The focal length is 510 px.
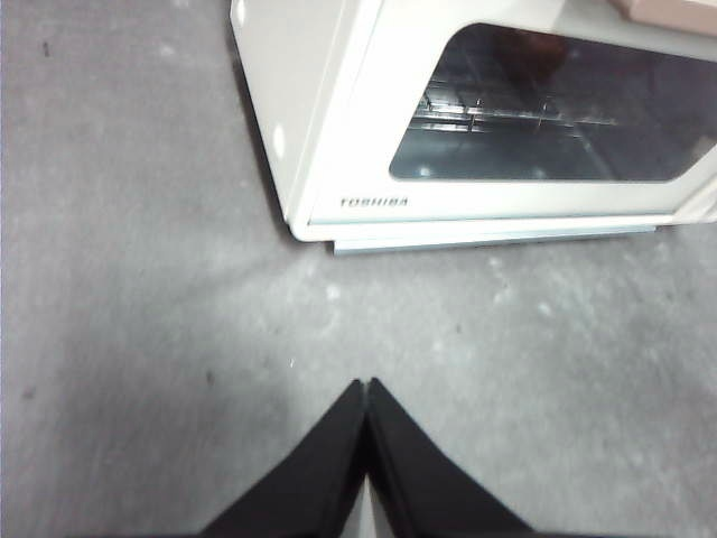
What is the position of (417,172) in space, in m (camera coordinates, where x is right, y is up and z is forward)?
(0.026, 0.051, 0.267)

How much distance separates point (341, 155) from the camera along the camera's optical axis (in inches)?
9.46

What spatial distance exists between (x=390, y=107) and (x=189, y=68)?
0.744ft

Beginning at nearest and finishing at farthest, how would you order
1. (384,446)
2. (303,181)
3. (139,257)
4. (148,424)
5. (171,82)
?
(384,446)
(148,424)
(303,181)
(139,257)
(171,82)

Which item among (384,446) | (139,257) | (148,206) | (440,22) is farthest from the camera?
(148,206)

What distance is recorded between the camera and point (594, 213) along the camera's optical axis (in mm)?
357

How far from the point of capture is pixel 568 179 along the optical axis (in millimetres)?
316

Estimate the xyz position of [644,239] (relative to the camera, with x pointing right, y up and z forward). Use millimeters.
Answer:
(231, 25, 426)

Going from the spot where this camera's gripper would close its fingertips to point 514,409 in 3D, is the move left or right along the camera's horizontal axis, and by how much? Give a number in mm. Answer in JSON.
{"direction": "right", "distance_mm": 82}

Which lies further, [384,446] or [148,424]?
[148,424]

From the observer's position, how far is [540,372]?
31.0 centimetres

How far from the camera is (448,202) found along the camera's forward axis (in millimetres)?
298

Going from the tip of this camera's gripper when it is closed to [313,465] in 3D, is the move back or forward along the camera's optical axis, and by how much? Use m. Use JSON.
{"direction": "back", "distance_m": 0.033}

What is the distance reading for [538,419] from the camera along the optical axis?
0.29 m

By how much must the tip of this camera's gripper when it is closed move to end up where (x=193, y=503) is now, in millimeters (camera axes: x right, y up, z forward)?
(-73, -68, 90)

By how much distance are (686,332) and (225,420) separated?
32.8 cm

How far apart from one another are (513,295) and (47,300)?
0.884ft

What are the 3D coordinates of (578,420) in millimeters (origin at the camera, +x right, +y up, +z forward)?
(123, -88, 297)

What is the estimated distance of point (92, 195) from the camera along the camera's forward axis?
28.8 cm

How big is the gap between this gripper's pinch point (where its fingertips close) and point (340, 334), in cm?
16.1

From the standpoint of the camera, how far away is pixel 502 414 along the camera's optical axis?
284mm

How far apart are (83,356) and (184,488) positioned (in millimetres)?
77

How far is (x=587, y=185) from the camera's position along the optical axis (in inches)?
12.86

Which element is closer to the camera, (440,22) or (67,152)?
(440,22)

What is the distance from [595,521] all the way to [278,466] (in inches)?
9.35

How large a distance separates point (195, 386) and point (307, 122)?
135mm

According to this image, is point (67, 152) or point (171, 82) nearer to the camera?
point (67, 152)
